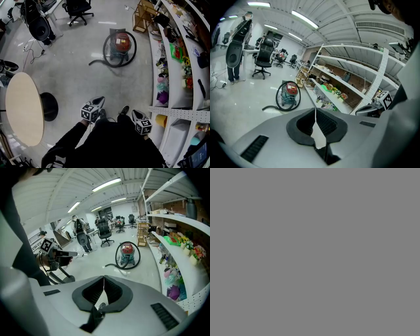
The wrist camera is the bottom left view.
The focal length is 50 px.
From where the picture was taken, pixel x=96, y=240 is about 3.2 m away.
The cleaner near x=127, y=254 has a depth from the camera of 1.0 m.
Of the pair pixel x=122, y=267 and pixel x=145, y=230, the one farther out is pixel x=145, y=230.
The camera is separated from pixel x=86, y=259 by 1.8 m.
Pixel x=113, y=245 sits 2.1 m from the camera.
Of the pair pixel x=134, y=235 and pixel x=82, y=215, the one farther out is pixel x=82, y=215.
